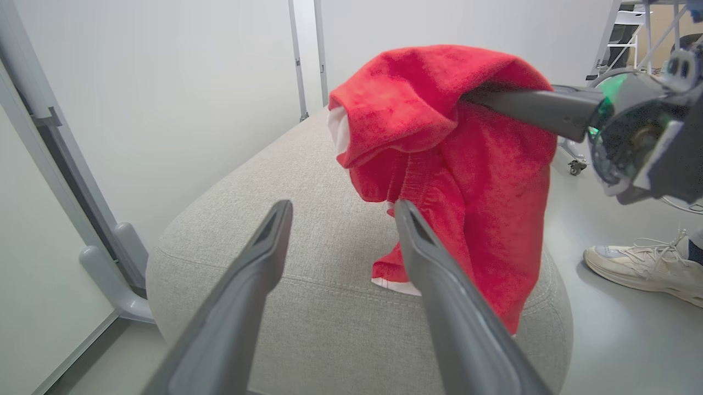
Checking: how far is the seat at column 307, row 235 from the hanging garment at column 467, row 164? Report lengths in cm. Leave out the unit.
21
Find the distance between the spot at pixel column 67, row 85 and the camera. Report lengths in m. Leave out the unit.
0.46
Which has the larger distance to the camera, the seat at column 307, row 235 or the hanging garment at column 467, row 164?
seat
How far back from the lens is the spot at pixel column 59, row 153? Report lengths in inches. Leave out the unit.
18
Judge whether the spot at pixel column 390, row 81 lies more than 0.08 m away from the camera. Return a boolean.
true
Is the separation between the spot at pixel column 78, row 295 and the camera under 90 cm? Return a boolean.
true
